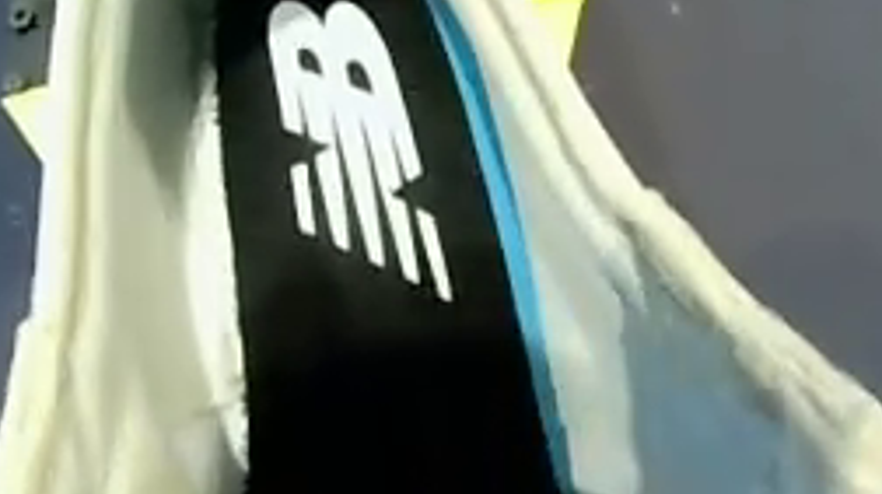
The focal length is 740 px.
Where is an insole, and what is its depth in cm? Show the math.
Pixel: (386, 369)
Edge pixels: (245, 365), (521, 346)
Size in pixels = sqrt((521 - 245)^2 + (365 - 346)^2) = 277 px
Physical size ≈ 4.8 cm
Distance from the camera = focal length * physical size / size in pixels = 740 * 4.8 / 277 = 12.8 cm
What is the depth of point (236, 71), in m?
0.124
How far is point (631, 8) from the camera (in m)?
0.195
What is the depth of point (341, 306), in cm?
12.3
